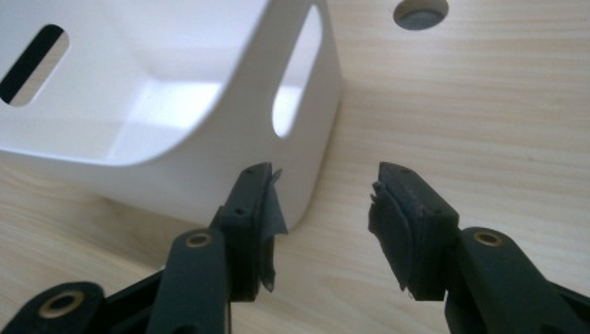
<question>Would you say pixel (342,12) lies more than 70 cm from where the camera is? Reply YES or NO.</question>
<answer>NO</answer>
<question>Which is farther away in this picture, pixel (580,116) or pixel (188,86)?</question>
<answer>pixel (188,86)</answer>
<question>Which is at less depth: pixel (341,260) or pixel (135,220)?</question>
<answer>pixel (341,260)</answer>
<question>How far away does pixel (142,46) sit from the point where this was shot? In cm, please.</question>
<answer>32.5 cm</answer>
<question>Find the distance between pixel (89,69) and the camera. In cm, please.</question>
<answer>29.8 cm</answer>
